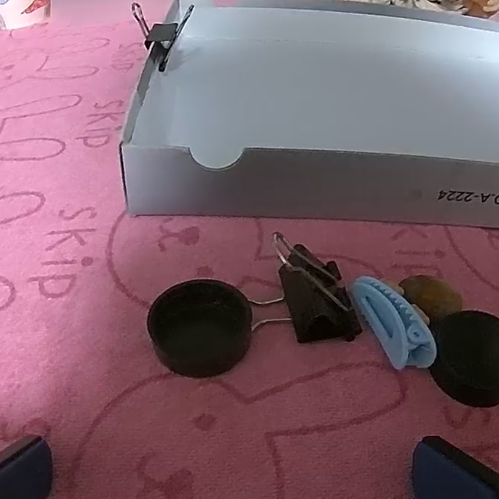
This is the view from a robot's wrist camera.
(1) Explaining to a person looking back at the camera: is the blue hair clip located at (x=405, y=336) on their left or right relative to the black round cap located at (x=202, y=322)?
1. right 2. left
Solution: 2
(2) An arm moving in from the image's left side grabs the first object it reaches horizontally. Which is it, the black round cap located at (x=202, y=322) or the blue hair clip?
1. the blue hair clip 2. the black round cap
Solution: 2
